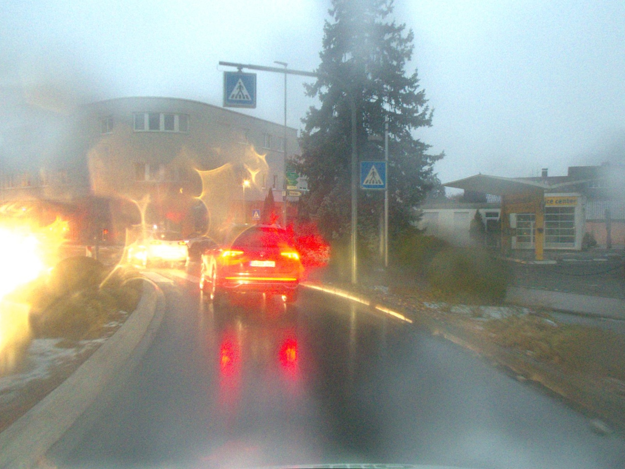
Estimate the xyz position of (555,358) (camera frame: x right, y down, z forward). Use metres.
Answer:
(2.87, 1.40, 7.37)

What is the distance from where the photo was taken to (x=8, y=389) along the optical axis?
5.57 metres

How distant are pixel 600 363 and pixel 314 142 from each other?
25.1 m

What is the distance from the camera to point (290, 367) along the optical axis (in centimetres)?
1249

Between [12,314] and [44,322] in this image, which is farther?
[44,322]

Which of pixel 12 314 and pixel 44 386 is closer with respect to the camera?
pixel 44 386

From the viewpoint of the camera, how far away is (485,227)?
48.0 m

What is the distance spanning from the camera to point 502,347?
7989 millimetres

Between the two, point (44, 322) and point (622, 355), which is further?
point (44, 322)

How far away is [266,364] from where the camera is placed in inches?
492

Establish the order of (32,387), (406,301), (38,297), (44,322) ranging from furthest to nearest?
(406,301), (38,297), (44,322), (32,387)

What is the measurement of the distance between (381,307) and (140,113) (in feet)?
124

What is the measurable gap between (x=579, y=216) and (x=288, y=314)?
37670 mm

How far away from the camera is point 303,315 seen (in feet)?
41.6

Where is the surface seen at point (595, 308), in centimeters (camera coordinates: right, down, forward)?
(622, 154, 1367)

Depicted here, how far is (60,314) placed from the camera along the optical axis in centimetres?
804

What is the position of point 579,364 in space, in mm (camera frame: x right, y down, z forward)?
(2982, 1391, 6986)

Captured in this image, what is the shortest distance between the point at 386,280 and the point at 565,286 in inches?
216

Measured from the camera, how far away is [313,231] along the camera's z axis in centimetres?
2829

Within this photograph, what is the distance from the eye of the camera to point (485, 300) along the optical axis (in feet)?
46.8

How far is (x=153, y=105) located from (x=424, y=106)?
77.5ft

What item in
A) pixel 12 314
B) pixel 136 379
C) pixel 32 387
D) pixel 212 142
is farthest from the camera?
pixel 212 142

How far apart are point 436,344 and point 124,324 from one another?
4.50 metres
